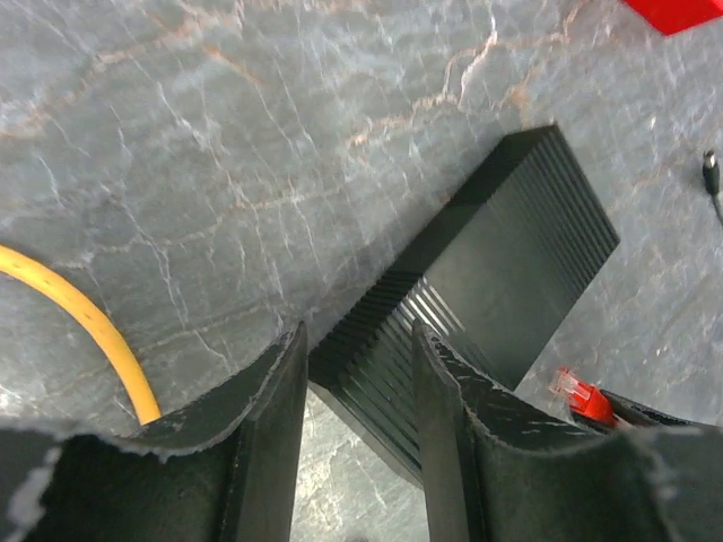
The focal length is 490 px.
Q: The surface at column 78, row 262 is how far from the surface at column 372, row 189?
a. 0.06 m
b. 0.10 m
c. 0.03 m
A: b
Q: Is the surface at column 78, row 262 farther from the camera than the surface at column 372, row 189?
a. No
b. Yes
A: a
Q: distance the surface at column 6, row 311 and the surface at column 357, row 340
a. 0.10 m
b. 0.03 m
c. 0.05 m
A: a
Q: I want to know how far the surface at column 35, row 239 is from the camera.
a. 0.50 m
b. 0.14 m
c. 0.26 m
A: b
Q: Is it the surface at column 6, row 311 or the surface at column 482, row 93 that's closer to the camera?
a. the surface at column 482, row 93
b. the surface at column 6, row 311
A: b
